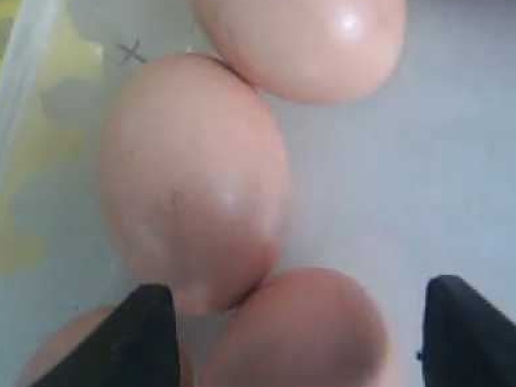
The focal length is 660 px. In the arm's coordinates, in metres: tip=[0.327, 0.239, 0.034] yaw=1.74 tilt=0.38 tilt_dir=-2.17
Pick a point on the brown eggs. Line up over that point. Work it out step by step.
Brown eggs: pixel (298, 386)
Going straight down, the gripper lands at: (315, 305)
Error right in the picture: about -0.001 m
Error up in the picture: about -0.012 m
Picture right, in the arm's axes = (cos(yaw), sin(yaw)) = (cos(1.74), sin(1.74)) = (-0.168, 0.986)
Picture up, in the arm's axes = (-sin(yaw), cos(yaw)) = (-0.986, -0.168)
Move = error right * picture right + error up * picture up = -0.001 * (-0.168, 0.986) + (-0.012) * (-0.986, -0.168) = (0.012, 0.001) m
Goal = tip + move = (0.327, 0.239) + (0.012, 0.001) = (0.339, 0.240) m
Length of the move = sqrt(0.012^2 + 0.001^2) = 0.012 m
Already lined up (within 0.02 m)? 0.012 < 0.02, so yes
